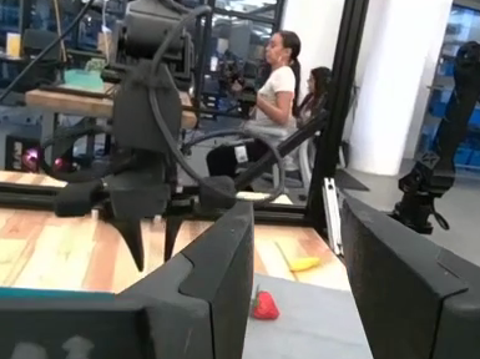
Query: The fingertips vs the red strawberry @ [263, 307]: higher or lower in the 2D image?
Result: higher
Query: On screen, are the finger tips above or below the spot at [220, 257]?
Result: above
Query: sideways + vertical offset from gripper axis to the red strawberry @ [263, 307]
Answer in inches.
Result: 0.2 left, then 11.6 down
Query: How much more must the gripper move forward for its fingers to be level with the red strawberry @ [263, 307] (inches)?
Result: 11.8
